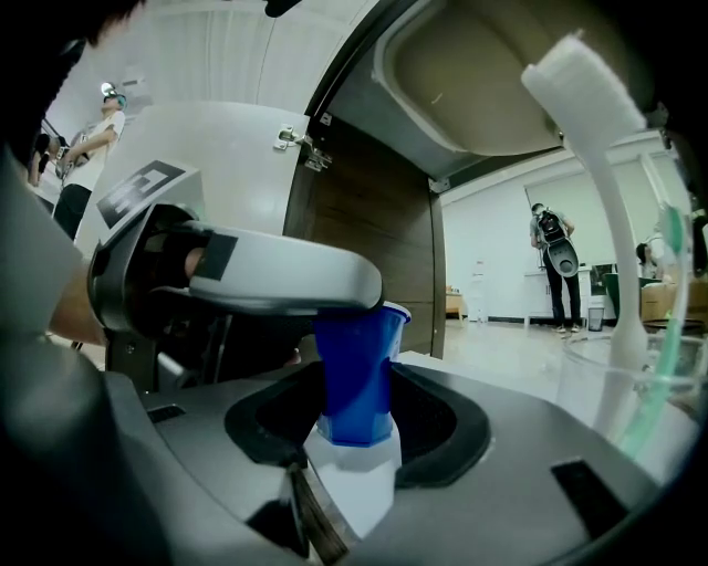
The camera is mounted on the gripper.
depth to the spot at (365, 166) (metres) = 0.331
range to the spot at (395, 143) (metres) = 0.370
3D distance between the spot at (395, 143) and the spot at (340, 149) (metres) = 0.187
distance between the spot at (479, 224) and the spot at (467, 175) (metres) = 3.417
depth order the spot at (368, 243) vs the spot at (509, 270) - farther = spot at (509, 270)
the spot at (479, 224)/the spot at (467, 175) farther from lens = spot at (479, 224)
depth of the spot at (340, 149) (metres) = 0.298
